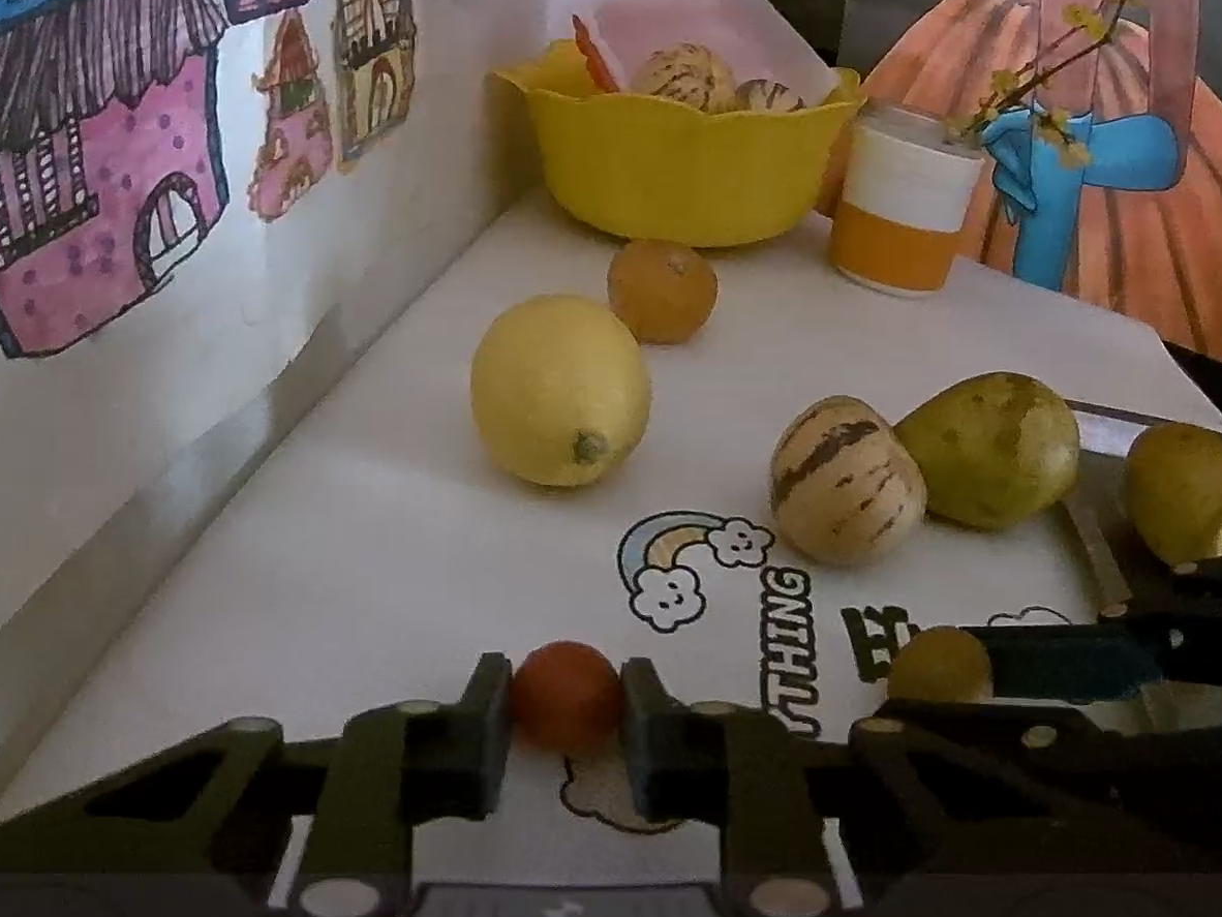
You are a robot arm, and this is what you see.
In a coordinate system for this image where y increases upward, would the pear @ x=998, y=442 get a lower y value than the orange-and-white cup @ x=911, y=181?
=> yes
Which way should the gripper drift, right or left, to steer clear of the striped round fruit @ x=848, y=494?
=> left
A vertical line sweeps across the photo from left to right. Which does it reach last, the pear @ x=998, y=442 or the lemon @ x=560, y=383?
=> the pear
